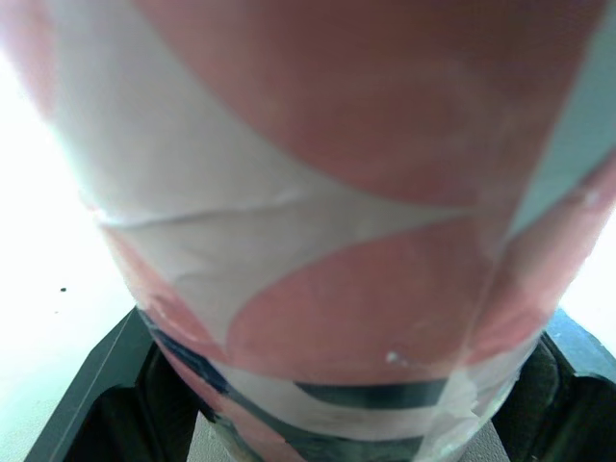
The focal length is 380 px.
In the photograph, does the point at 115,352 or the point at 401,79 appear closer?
the point at 401,79

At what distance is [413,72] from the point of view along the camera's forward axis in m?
0.043

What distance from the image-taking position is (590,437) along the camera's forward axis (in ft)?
0.199

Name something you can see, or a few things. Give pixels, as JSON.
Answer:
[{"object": "tube", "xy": [337, 241]}]

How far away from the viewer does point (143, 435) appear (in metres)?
0.065

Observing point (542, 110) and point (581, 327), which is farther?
point (581, 327)

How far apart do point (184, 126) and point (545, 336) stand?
67 mm

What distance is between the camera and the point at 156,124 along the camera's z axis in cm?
4.7

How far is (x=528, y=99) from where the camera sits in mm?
44

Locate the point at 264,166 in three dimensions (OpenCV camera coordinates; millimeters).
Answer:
(-5, -8, 47)

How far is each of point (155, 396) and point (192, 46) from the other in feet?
0.181

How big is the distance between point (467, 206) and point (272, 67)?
2.9cm

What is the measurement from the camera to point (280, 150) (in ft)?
0.151

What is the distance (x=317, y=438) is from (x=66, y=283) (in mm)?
98

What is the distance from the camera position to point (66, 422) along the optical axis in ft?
0.188

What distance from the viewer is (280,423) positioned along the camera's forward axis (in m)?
0.060

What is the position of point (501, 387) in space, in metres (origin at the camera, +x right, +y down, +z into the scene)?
(0.034, 0.027, 0.065)
